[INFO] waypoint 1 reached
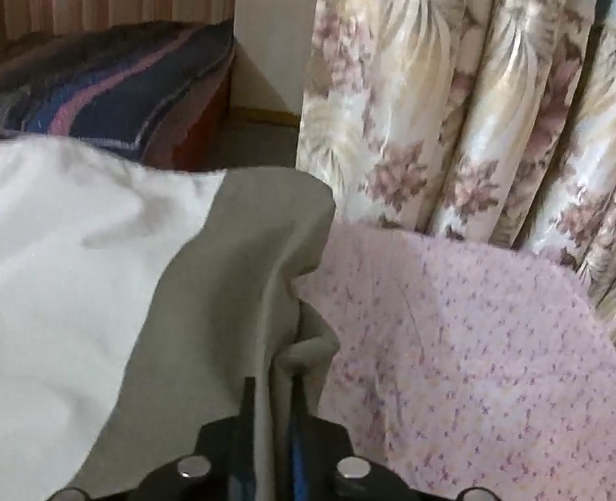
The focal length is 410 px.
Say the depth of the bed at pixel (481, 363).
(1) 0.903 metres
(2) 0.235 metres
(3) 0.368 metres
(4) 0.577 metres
(2)
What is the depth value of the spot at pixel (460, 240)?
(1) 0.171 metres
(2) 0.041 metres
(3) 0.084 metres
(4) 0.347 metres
(4)
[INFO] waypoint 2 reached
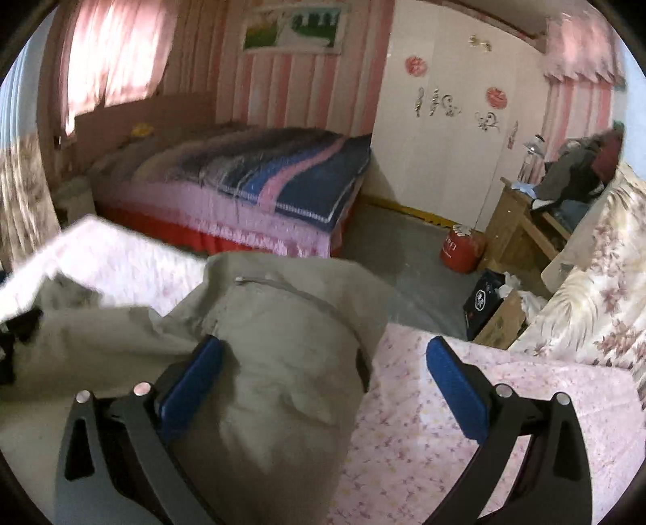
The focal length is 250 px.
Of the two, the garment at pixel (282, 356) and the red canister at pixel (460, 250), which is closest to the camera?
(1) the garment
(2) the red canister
(1)
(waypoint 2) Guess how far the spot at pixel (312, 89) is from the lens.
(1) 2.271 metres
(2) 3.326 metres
(1)
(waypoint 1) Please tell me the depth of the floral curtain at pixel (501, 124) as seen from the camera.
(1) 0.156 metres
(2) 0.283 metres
(2)
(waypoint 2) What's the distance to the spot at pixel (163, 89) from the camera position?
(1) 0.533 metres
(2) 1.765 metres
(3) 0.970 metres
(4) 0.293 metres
(2)
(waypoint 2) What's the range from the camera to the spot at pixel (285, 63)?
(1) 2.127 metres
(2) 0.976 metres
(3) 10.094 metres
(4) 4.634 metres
(1)
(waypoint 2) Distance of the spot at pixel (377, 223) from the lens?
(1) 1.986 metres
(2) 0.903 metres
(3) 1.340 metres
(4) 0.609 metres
(1)
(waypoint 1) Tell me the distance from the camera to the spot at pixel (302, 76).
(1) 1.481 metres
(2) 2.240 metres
(2)
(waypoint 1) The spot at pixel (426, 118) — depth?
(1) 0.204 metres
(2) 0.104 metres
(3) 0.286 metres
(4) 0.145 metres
(3)
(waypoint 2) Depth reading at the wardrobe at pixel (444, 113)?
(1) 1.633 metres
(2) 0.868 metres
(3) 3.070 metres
(1)
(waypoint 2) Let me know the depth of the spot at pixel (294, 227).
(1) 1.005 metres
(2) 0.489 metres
(1)
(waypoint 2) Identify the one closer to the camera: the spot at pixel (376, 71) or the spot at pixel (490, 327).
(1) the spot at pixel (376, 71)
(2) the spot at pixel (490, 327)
(2)
